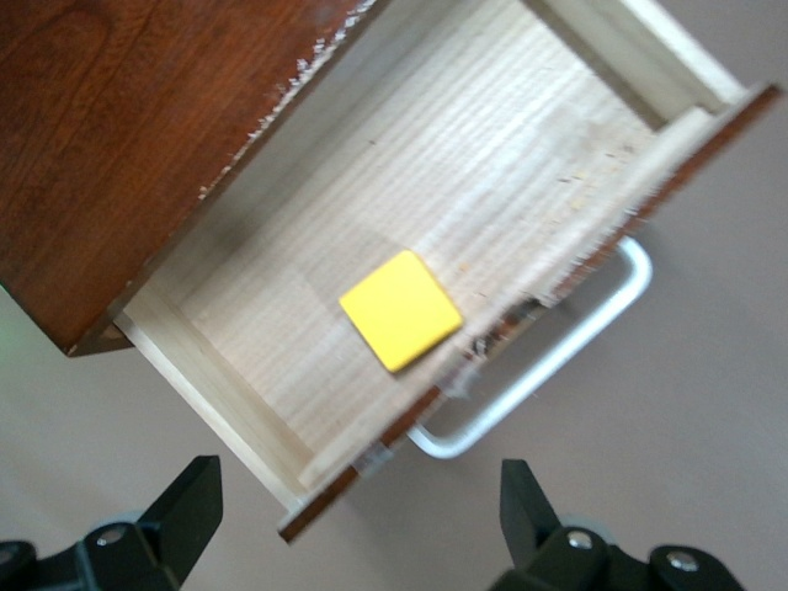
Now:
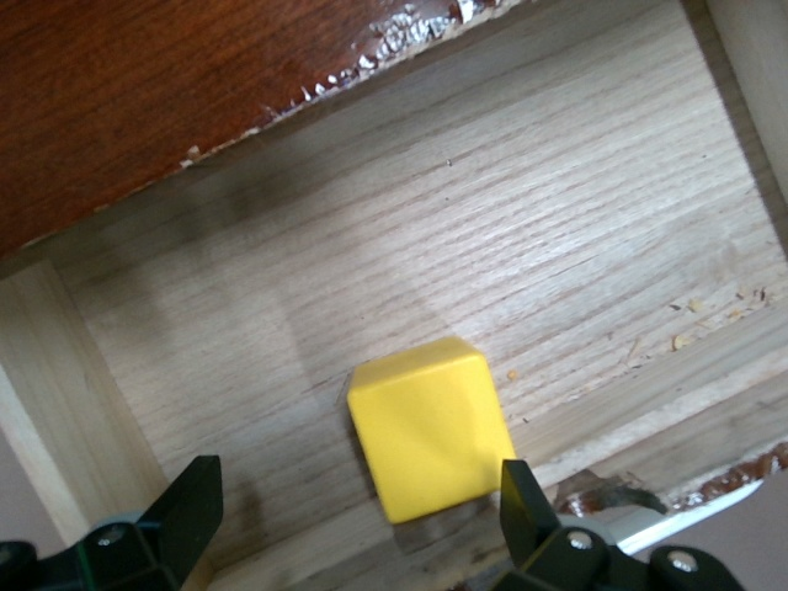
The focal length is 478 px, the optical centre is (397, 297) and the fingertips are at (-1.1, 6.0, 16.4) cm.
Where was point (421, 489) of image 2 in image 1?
[407, 353]
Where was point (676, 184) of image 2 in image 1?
[532, 95]
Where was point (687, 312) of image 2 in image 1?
[575, 181]
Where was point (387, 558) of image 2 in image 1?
[404, 402]
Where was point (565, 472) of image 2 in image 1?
[496, 310]
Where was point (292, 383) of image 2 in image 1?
[322, 319]
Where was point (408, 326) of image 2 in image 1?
[382, 258]
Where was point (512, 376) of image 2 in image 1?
[463, 267]
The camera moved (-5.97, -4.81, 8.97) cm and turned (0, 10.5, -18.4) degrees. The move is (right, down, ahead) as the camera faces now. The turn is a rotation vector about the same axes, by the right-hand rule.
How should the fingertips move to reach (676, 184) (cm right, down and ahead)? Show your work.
Match in image 1: (532, 95)
Lens distortion: small
With the camera's turn undone = (532, 95) rotated by (0, -10.5, 18.4) degrees = (496, 141)
Shift in x = 496 - 676 = -180 px
Pixels from centre = 496 - 397 = 99 px
Depth = (focal length * move right - pixels from centre * move ahead) / shift = (478 * (-5.97) - 99 * 8.97) / (-180) = (-2853.66 - 888.03) / (-180) = -3741.69 / (-180) = 20.8 cm
Right of the camera ≈ 12.3 cm
Down from the camera ≈ -5.0 cm
Offset = (right, down, depth) - fingertips = (12.3, -5.0, 20.8) - (-1.1, 6.0, 16.4) = (13.4, -11.0, 4.4) cm
Between the fingers? no
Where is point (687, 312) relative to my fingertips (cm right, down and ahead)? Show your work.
Match in image 1: (575, 181)
Lens distortion: small
With the camera's turn undone = (575, 181) rotated by (0, -10.5, 18.4) degrees = (507, 233)
Shift in x = 507 - 687 = -180 px
Pixels from centre = 507 - 397 = 110 px
Depth = (focal length * move right - pixels from centre * move ahead) / shift = (478 * (-5.97) - 110 * 8.97) / (-180) = (-2853.66 - 986.7) / (-180) = -3840.36 / (-180) = 21.3 cm
Right of the camera ≈ 13.1 cm
Down from the camera ≈ 0.7 cm
Offset = (right, down, depth) - fingertips = (13.1, 0.7, 21.3) - (-1.1, 6.0, 16.4) = (14.2, -5.3, 4.9) cm
Between the fingers? no
